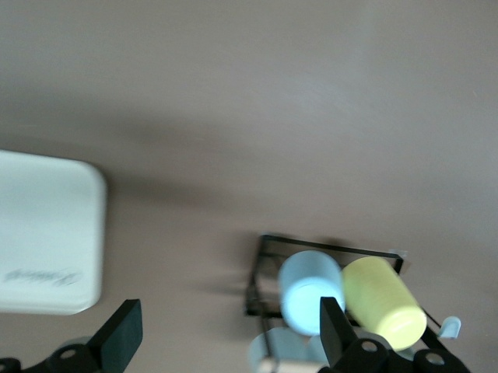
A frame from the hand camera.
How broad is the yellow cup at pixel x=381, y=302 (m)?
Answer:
0.07 meters.
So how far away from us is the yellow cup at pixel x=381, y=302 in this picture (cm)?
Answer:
32 centimeters.
